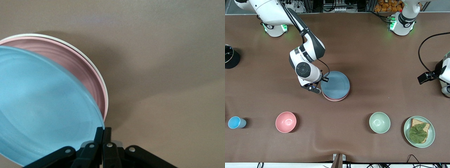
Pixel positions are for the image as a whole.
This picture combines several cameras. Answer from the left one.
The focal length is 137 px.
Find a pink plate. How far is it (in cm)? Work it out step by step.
Pixel: (76, 65)
Endpoints: (21, 34), (108, 97)
Size in pixels = √((108 − 21)² + (97 − 34)²) = 107 px
Physical size ≈ 14.5 cm
Depth = focal length × physical size ÷ size in pixels = 137 × 14.5 ÷ 107 = 18.6 cm
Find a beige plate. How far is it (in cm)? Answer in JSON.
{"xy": [31, 34], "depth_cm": 18.5}
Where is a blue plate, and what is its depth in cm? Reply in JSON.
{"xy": [42, 108], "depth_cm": 17.5}
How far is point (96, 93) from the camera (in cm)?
20.1
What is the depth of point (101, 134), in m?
0.141
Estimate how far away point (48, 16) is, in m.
0.187
